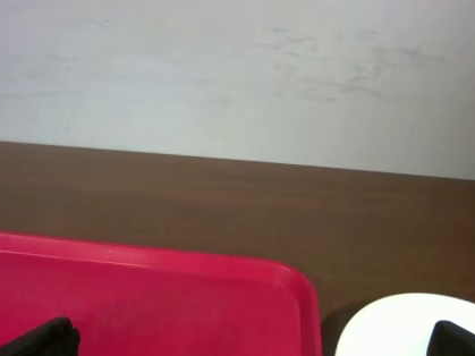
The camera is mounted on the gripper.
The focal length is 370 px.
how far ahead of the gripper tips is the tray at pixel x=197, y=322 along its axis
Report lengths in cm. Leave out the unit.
16.8
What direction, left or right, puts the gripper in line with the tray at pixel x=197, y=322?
left
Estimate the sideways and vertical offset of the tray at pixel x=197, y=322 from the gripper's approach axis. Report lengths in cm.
4.6 left, 15.0 down
